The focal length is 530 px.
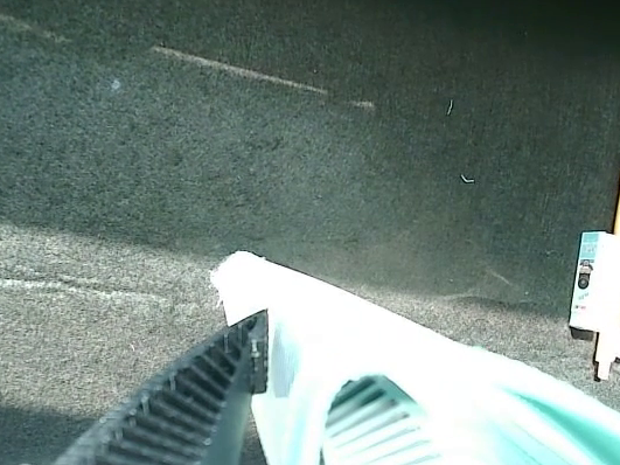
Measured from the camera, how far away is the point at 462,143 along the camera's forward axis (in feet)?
0.78

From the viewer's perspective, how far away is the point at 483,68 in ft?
0.77

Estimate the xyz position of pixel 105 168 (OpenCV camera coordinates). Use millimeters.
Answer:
(-83, -26, 216)

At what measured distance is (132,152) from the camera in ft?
0.71

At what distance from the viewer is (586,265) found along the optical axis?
259mm

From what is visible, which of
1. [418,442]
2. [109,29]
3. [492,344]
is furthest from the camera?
[492,344]

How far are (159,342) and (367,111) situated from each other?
135 millimetres

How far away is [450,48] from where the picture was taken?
231 millimetres

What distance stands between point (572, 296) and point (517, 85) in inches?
4.13

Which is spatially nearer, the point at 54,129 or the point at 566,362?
the point at 54,129

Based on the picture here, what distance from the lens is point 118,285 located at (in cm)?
22.4

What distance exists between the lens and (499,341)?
0.26 meters

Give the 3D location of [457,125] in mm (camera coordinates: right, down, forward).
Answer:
(65, -47, 237)

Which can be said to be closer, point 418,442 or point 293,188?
point 418,442

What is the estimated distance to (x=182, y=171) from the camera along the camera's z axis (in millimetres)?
221

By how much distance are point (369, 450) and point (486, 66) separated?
0.639 ft

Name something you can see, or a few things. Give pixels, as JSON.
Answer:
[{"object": "mint pouch", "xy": [510, 420]}]

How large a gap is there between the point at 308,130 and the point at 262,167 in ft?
0.08
